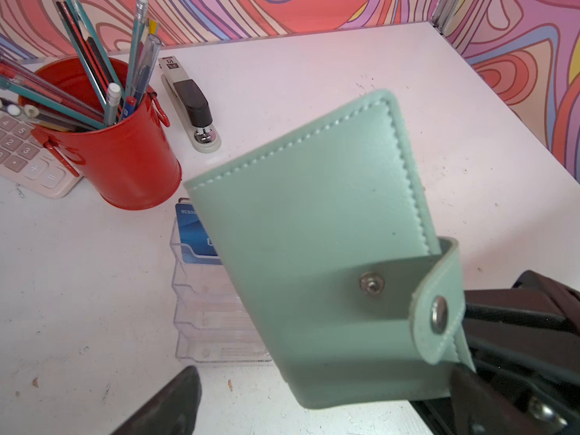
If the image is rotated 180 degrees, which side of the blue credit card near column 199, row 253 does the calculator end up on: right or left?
right
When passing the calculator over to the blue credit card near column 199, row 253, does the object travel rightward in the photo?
yes
